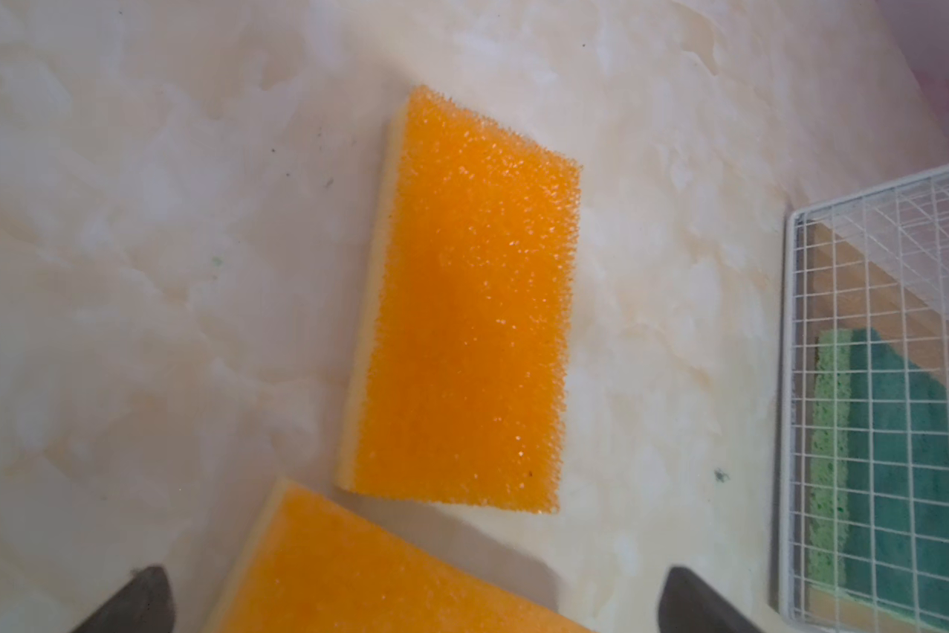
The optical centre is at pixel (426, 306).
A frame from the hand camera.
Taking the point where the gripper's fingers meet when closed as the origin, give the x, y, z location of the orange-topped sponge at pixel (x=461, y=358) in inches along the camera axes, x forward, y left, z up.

(2.2, -0.6, 1.5)

